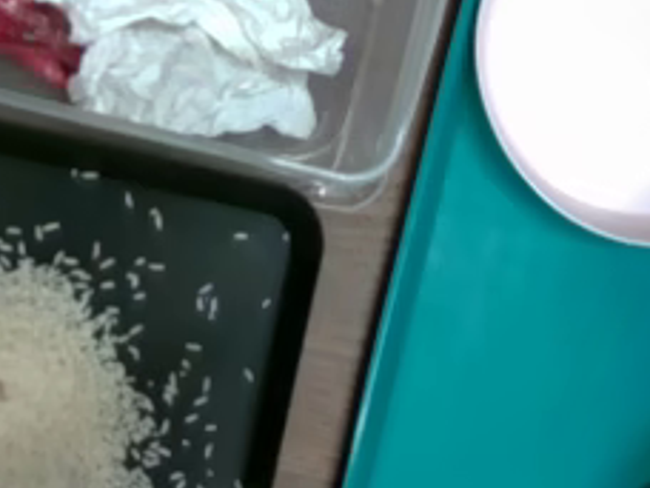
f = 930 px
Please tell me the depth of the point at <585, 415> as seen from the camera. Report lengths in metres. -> 0.460 m.
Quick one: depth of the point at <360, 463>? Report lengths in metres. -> 0.439 m.
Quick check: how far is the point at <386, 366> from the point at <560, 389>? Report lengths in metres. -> 0.090 m.
